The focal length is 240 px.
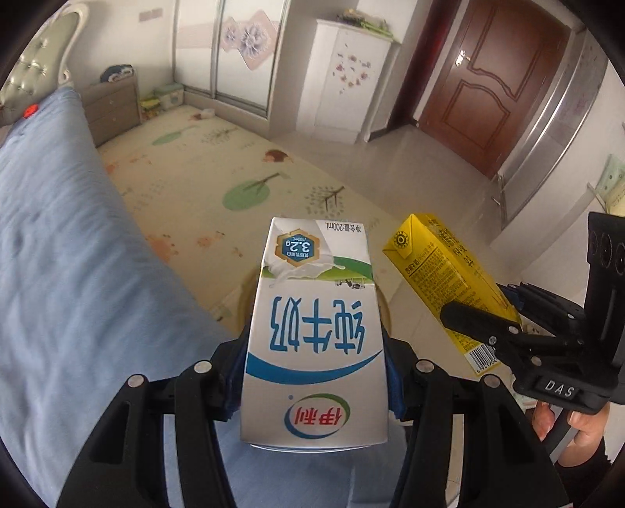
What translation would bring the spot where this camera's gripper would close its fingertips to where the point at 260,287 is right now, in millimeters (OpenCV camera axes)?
(-22, -24, -31)

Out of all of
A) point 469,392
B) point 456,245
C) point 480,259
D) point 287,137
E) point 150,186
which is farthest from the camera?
point 287,137

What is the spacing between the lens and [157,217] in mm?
763

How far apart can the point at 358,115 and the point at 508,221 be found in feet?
3.462

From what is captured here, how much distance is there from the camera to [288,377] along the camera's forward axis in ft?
0.246

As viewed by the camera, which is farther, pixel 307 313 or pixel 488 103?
pixel 488 103

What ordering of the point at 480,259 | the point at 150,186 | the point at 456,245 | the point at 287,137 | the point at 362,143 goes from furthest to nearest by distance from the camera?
the point at 362,143 → the point at 287,137 → the point at 480,259 → the point at 150,186 → the point at 456,245

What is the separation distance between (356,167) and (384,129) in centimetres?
65.4

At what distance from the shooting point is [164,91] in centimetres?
122.0

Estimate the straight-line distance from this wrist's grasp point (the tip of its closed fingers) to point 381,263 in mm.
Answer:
780

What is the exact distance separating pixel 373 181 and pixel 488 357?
1.180 metres

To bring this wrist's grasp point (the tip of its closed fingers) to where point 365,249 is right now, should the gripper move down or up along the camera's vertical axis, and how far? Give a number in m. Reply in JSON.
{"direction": "up", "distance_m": 0.041}

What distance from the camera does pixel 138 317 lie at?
0.115 m

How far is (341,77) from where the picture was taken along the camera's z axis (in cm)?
99.8

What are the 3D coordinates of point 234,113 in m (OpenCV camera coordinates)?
(-0.484, -0.906, 1.213)

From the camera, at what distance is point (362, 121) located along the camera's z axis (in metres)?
1.232

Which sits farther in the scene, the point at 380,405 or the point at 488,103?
the point at 488,103

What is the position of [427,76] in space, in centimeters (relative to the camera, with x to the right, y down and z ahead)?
(99.7, -163.6, 147.5)

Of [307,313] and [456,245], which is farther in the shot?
[456,245]

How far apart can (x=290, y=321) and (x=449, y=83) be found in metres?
2.454

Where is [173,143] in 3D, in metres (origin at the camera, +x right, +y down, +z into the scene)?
(-0.779, -0.651, 1.049)

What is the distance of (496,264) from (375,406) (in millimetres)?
1412

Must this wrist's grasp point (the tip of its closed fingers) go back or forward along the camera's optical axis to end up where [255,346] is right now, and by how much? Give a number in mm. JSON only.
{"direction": "back", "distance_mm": 49}

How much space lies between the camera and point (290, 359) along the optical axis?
3.14 inches

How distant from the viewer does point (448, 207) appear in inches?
48.51

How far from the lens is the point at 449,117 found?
1694mm
